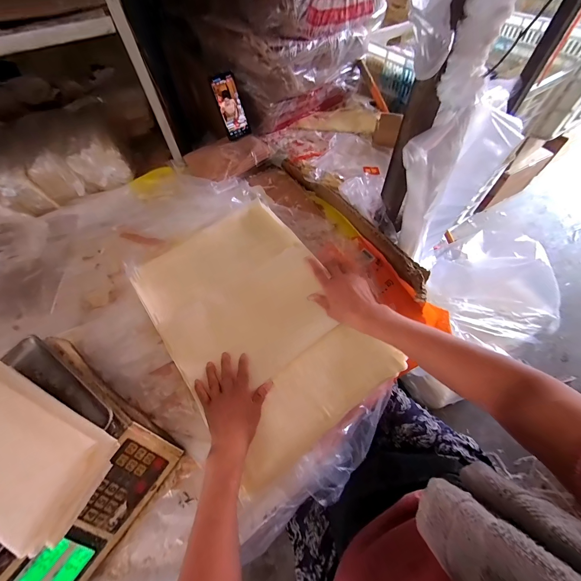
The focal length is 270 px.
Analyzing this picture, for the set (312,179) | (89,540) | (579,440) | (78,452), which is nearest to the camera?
(579,440)

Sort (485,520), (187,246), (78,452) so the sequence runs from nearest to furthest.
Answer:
1. (485,520)
2. (78,452)
3. (187,246)

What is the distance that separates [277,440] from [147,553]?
0.24 metres

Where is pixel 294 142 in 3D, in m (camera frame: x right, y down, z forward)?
(0.012, -0.449, 0.817)

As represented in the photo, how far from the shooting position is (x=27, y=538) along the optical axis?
28.7cm

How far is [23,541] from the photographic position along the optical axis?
0.933ft

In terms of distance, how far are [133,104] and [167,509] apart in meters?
1.15

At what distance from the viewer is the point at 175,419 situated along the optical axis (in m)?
0.47

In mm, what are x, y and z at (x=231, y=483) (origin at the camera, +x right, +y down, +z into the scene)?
(-75, 246, 344)

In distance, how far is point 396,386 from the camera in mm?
556

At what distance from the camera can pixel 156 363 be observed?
53.1cm

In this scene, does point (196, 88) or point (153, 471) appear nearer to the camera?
point (153, 471)

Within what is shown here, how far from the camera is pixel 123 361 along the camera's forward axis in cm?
51.4

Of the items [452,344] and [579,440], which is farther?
[452,344]

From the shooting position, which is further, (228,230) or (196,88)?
(196,88)

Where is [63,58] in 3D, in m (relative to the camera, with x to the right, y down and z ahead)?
(-0.690, -0.704, 0.818)

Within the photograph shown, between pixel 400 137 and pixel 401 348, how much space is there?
1.154ft

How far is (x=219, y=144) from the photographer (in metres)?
0.83

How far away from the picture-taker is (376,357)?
462 millimetres

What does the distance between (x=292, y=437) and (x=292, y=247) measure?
360 mm

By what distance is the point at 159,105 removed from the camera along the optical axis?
0.68m

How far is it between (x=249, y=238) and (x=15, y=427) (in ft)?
1.52

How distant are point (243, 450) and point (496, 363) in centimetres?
34.6
